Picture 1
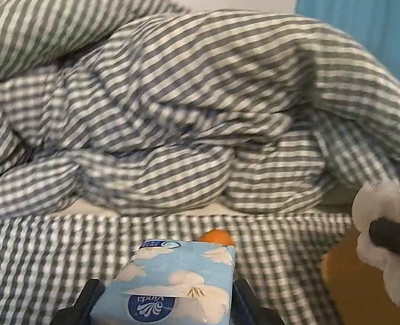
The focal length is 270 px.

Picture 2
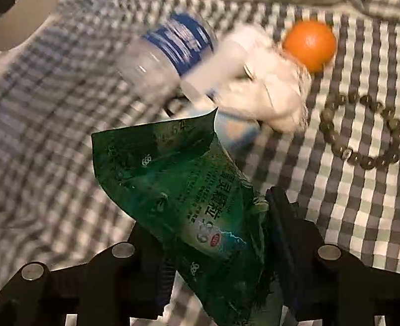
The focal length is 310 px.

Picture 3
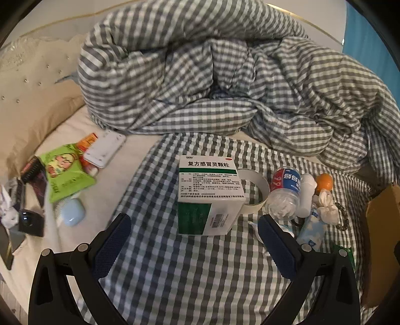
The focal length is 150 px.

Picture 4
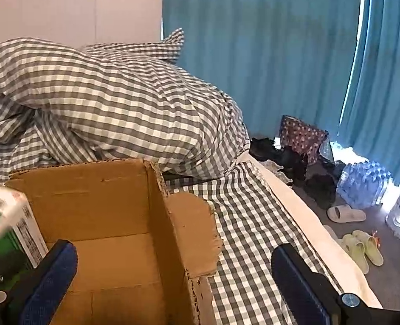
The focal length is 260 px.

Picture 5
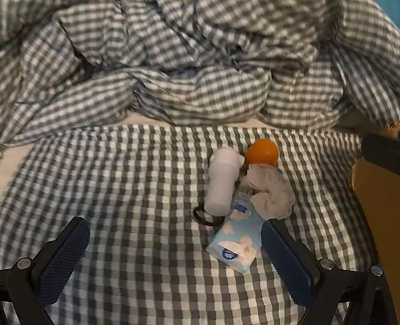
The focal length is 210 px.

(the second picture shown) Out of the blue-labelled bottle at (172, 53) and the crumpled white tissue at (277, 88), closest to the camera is the crumpled white tissue.
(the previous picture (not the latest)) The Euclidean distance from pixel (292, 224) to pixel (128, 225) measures 29.0 centimeters.
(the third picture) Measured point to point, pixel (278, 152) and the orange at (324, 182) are 14.1 centimeters apart.
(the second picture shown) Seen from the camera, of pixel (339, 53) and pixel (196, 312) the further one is pixel (339, 53).
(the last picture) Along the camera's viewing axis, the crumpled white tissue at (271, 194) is 24.9 centimeters out.
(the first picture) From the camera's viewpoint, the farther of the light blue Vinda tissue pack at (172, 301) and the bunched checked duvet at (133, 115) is the bunched checked duvet.
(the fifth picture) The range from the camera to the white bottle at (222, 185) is 26.6 centimeters.
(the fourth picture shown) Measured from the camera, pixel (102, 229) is 40.2 centimeters away.
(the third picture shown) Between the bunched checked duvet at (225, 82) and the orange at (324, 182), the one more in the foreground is the orange.
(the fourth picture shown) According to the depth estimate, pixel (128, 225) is 41.4 centimeters from the camera.
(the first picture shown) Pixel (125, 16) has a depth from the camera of 39.6 centimeters.
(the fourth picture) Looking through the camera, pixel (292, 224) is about 45.3 centimeters away.
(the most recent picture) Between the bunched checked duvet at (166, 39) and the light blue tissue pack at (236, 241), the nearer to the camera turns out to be the light blue tissue pack.
